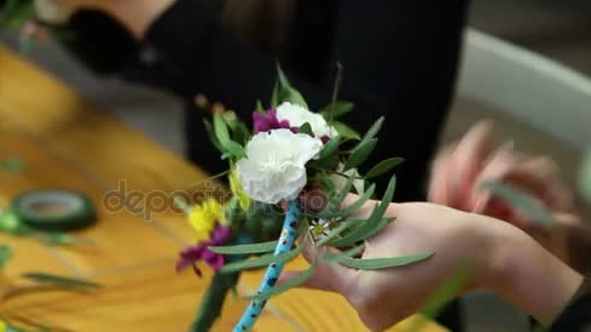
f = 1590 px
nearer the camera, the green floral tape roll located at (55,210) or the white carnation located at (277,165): the white carnation
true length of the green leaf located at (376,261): 0.06 metres
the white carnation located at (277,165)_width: 0.05 metres
